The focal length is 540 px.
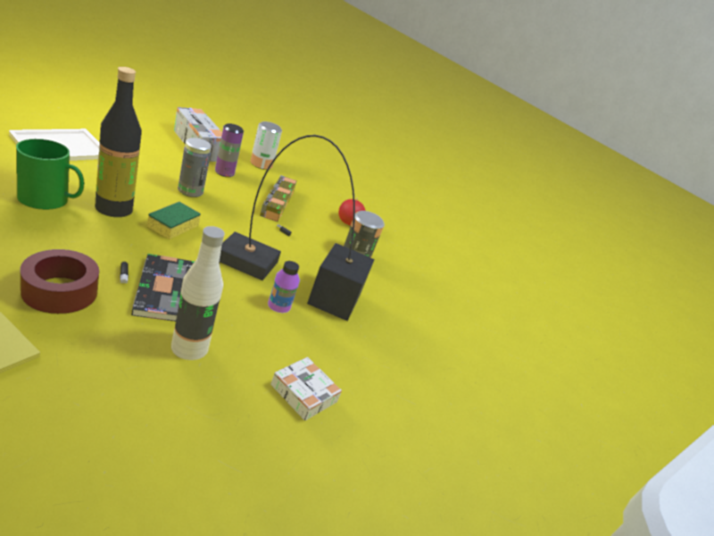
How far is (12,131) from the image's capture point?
4.136ft

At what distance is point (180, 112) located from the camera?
1.524m

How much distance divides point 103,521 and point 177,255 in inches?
22.40

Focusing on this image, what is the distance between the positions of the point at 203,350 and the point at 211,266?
16.4 centimetres

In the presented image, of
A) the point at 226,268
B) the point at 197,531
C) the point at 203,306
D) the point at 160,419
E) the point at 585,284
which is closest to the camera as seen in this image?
the point at 197,531

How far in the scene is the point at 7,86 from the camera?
147.1 centimetres

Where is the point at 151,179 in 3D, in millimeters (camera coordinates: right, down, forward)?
(-501, -216, 1310)

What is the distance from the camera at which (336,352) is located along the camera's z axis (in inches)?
39.65

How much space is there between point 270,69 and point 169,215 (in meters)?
1.518

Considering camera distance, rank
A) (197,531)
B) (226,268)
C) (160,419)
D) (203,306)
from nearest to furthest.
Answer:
(197,531), (160,419), (203,306), (226,268)

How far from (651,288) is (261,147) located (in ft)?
4.295

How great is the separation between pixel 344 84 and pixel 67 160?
179.3 centimetres

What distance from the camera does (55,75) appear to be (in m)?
1.631

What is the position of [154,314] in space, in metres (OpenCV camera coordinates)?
(-0.348, 0.081, 0.927)

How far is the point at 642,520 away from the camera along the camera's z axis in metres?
0.283

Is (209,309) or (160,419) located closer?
(160,419)

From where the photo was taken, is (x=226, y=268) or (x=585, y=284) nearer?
(x=226, y=268)

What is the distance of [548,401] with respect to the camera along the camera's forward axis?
42.93 inches

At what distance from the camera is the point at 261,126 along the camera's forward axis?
4.894ft

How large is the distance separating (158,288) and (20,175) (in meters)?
0.369

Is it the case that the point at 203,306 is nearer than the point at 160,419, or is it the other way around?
the point at 160,419

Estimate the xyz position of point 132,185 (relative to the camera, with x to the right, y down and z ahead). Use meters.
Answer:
(-0.467, -0.172, 1.118)

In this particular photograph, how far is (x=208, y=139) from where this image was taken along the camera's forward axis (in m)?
1.444
